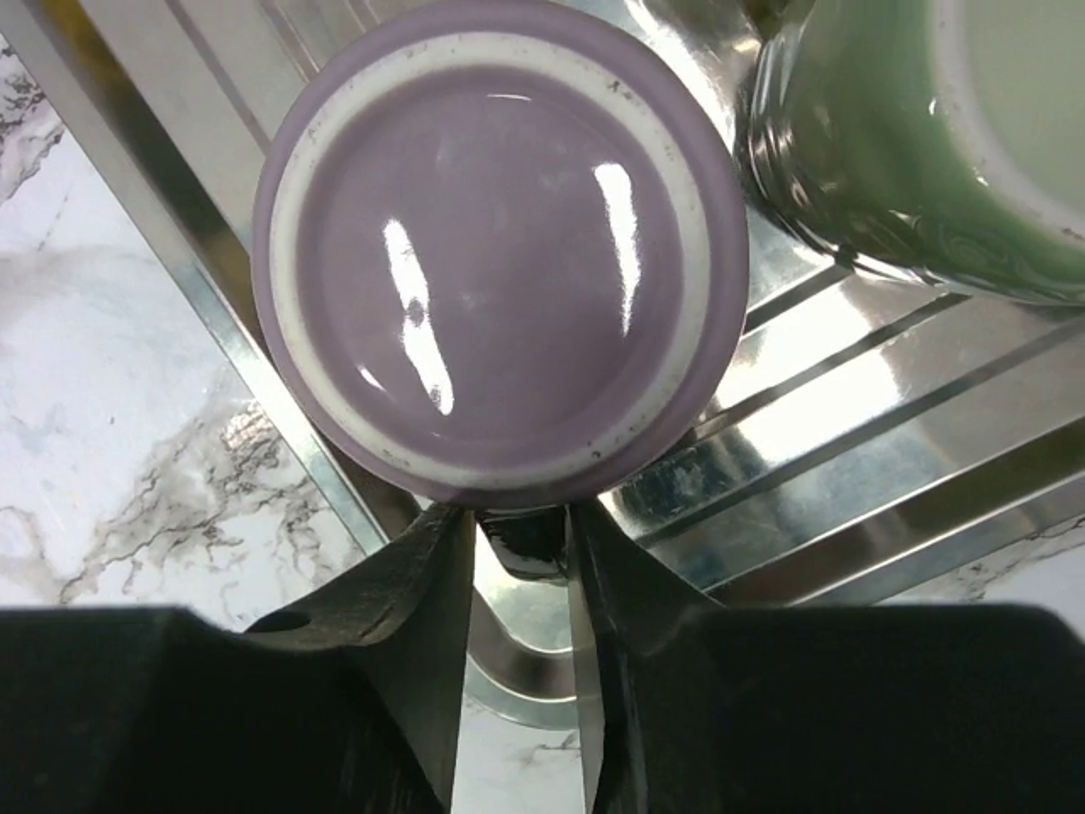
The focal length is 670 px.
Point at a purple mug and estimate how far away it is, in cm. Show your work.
Pixel: (500, 255)
Endpoints: (251, 255), (748, 255)
Size in pixels = 748 − 251 = 497 px
Actual size ≈ 8.0 cm
Distance from the camera = focal length × actual size ÷ size in pixels = 670 × 8.0 ÷ 497 = 10.8 cm
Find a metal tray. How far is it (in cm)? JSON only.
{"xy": [880, 423], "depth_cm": 18.6}
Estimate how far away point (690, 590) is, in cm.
8.6
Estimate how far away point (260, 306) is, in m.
0.111
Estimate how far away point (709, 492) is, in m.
0.198
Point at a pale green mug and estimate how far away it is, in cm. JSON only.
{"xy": [914, 153], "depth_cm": 9.3}
